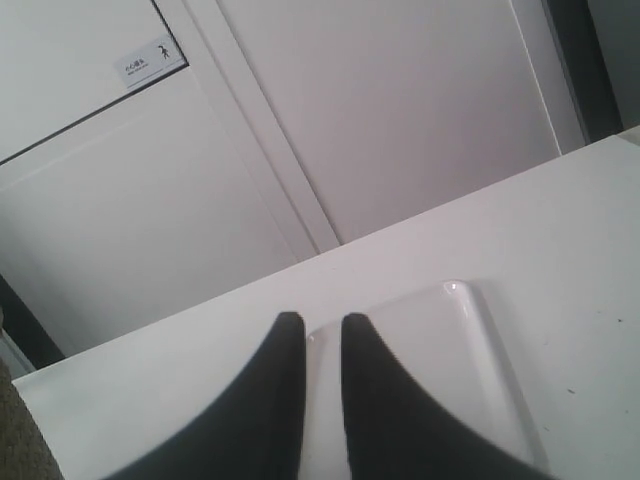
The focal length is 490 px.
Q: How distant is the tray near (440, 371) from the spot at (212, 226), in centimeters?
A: about 90.8 cm
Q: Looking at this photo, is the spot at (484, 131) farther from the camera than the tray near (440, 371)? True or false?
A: true
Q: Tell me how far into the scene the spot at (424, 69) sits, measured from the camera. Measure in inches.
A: about 41.5 in
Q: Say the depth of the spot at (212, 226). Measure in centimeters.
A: about 123.1 cm
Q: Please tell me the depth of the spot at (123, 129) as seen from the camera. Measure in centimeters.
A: about 115.2 cm
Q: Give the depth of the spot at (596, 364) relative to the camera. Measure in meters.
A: about 0.356 m
